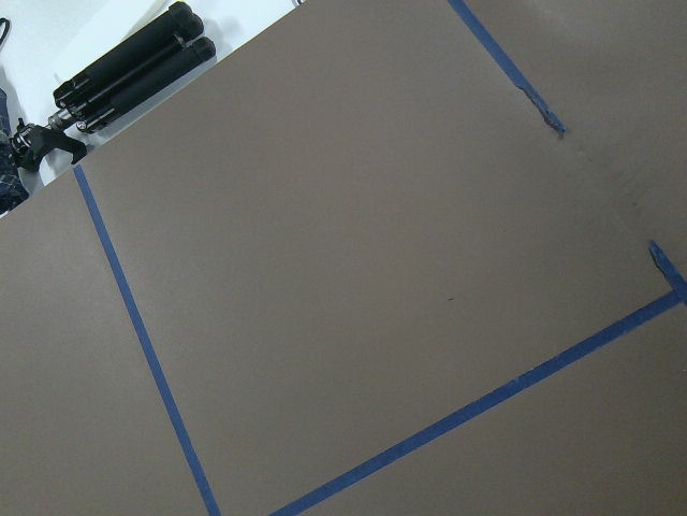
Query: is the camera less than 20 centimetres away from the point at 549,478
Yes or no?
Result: No
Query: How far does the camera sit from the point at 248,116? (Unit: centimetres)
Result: 48.1 centimetres
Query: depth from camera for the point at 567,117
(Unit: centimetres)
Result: 40.1 centimetres
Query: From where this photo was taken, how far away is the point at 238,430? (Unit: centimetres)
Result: 42.5 centimetres
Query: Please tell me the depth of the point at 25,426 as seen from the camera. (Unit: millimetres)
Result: 482 millimetres
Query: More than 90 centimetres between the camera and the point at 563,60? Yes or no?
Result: No
